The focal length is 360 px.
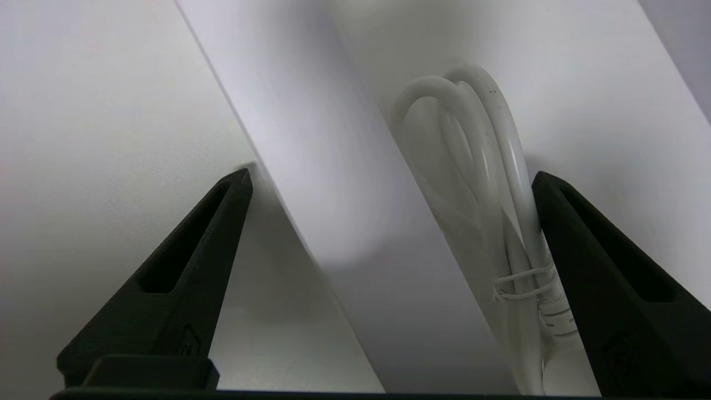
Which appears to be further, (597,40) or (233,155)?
(597,40)

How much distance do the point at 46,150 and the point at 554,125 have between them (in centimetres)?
19.6

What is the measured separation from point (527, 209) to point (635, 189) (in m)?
0.091

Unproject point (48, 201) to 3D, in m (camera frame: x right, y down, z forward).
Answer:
(-0.107, 0.000, 0.124)

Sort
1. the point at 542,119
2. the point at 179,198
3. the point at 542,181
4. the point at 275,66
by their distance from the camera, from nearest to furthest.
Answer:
1. the point at 275,66
2. the point at 542,181
3. the point at 179,198
4. the point at 542,119

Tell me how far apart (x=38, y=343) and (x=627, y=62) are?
25.8 cm

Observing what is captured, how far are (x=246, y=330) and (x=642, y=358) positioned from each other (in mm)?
117

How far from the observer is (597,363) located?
8.1cm

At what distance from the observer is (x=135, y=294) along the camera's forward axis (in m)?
0.071

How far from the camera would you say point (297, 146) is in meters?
0.088

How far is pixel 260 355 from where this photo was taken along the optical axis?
134 millimetres

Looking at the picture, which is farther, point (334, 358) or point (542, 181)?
point (334, 358)

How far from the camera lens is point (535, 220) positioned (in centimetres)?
10.8

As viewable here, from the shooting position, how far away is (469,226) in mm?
132

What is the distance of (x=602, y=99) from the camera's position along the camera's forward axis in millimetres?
158

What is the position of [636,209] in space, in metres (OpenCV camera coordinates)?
(0.125, 0.003, 0.160)

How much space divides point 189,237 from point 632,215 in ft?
0.589

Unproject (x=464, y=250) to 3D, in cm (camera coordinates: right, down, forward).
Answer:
(3.9, 1.8, 13.1)

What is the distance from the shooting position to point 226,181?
11.1 centimetres

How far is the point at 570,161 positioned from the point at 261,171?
0.130 metres

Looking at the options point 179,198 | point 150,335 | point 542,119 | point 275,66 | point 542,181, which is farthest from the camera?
point 542,119

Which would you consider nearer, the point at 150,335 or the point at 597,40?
the point at 150,335

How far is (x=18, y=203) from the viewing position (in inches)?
4.82
